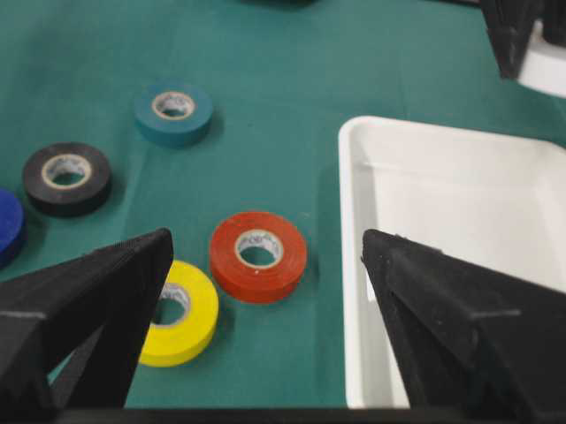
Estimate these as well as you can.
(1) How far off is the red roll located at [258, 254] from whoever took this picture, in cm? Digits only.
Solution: 43.8
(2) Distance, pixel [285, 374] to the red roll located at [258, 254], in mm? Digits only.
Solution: 97
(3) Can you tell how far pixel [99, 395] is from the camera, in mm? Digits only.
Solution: 116
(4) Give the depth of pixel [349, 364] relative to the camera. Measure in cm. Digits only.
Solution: 35.2
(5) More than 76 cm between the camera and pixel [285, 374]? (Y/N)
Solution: N
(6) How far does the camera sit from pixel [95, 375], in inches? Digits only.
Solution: 4.7
